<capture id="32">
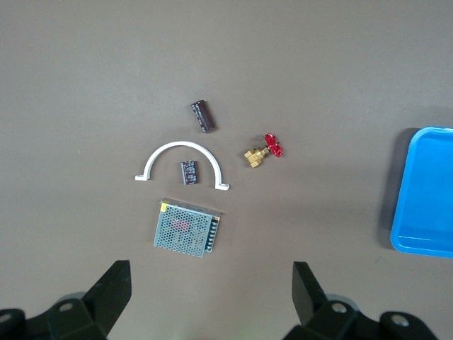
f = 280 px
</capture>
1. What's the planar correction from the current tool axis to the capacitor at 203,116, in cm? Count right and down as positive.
-4.3, -14.1
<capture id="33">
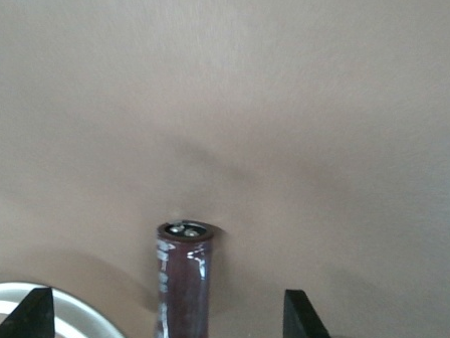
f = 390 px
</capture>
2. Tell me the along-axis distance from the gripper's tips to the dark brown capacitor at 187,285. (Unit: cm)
2.8
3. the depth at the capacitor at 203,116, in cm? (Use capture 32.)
55.3
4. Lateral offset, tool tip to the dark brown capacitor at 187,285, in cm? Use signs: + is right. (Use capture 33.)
0.7
